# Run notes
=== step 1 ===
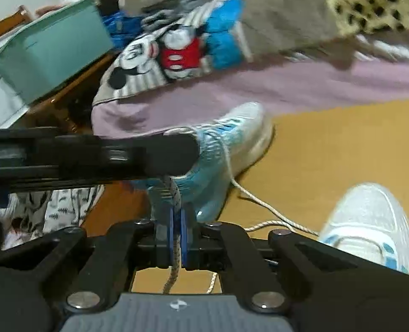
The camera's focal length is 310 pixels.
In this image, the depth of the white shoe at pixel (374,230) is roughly 0.233 meters.
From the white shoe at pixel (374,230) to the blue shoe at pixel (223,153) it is 0.234 meters.
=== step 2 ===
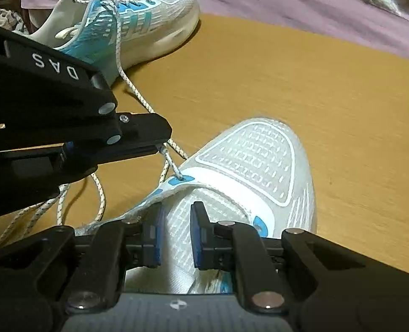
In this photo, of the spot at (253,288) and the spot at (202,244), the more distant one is the spot at (202,244).
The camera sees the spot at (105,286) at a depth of 0.063 meters.
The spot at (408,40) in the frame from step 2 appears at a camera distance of 0.356 meters.
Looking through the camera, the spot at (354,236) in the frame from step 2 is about 0.213 meters away.
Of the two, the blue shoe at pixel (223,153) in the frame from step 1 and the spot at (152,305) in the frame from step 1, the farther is the blue shoe at pixel (223,153) in the frame from step 1.
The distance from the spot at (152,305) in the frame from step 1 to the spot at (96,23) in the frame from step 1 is 1.497 meters.
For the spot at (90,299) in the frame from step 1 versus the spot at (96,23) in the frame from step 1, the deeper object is the spot at (96,23) in the frame from step 1.
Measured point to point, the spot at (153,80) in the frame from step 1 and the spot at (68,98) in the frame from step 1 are 0.687 meters apart.
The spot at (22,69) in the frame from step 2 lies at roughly 0.077 meters from the camera.
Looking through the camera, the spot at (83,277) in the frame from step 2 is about 0.066 meters away.
